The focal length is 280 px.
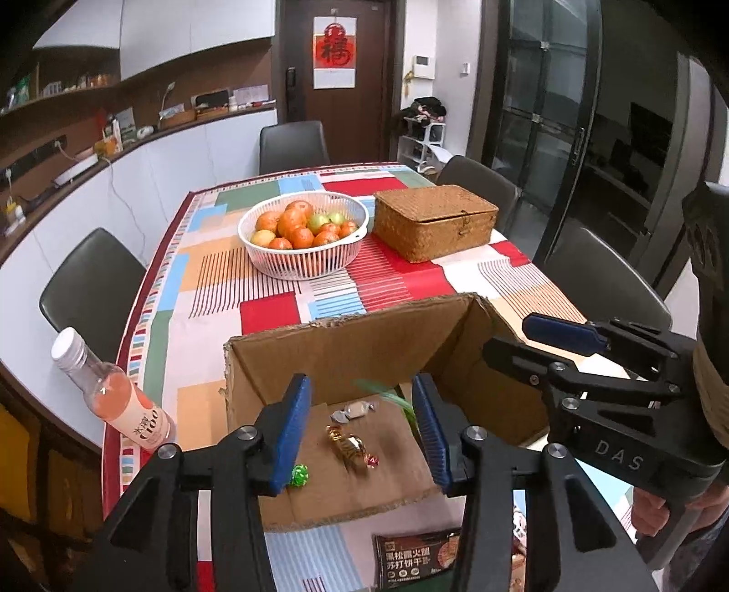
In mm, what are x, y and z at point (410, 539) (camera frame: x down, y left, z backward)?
(225, -48, -203)

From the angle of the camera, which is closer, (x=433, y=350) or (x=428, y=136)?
(x=433, y=350)

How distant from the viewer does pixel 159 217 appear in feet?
4.714

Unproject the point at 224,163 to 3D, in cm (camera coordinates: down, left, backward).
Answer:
(-94.4, 88.1, -147.0)

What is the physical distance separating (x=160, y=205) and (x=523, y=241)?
7.942ft

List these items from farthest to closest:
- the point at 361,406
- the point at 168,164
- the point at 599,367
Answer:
the point at 168,164 → the point at 599,367 → the point at 361,406

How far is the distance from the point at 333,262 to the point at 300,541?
16.51 inches

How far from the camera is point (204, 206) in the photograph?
75.6 centimetres

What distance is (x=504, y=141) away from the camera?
1412 mm

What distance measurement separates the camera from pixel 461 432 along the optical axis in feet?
0.270

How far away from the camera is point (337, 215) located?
1.886 ft

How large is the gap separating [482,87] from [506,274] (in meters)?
1.613

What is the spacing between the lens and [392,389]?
332 mm

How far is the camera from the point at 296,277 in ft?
1.575

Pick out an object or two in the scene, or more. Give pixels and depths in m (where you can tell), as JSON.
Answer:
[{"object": "gold-wrapped sweet", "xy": [352, 448], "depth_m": 0.269}, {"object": "fruit basket", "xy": [314, 264], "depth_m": 0.462}, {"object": "dark biscuit packet", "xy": [419, 559]}, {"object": "open cardboard box", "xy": [346, 346], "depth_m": 0.249}, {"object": "green strip", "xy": [386, 396], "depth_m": 0.326}, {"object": "wicker box", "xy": [432, 222], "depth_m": 0.483}]

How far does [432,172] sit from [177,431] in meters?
2.114

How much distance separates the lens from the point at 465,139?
161.6 cm
